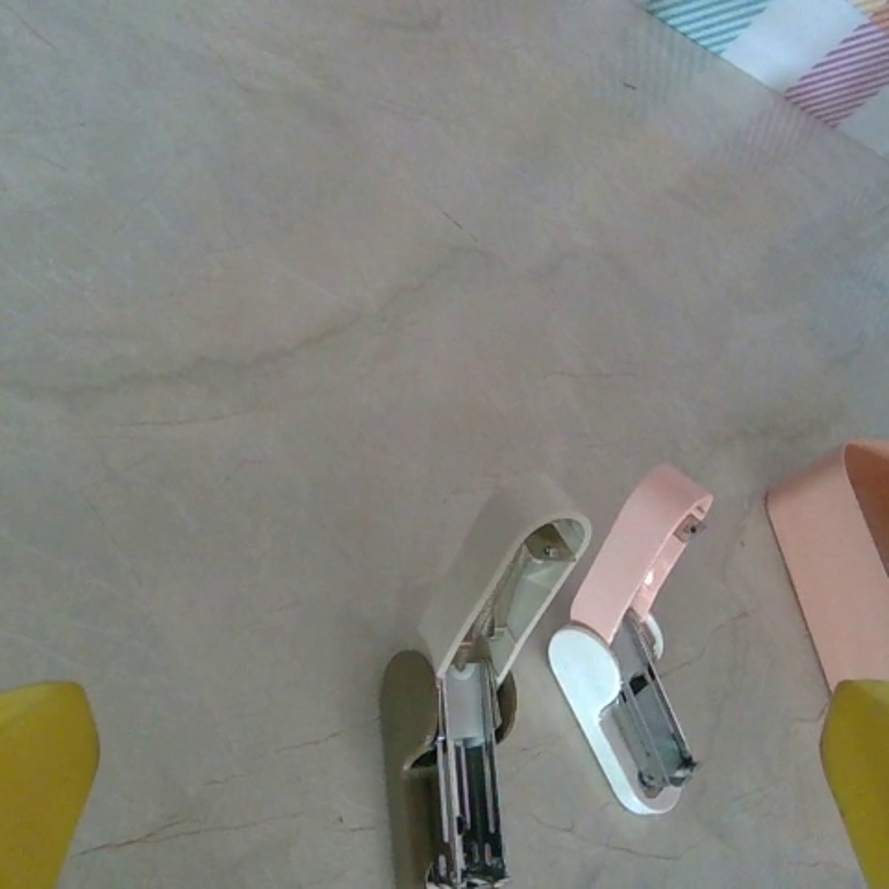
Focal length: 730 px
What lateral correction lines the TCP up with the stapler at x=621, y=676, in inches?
1.9 in right

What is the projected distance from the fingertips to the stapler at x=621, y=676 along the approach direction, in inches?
3.7 in

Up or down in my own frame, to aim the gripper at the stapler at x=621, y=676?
down

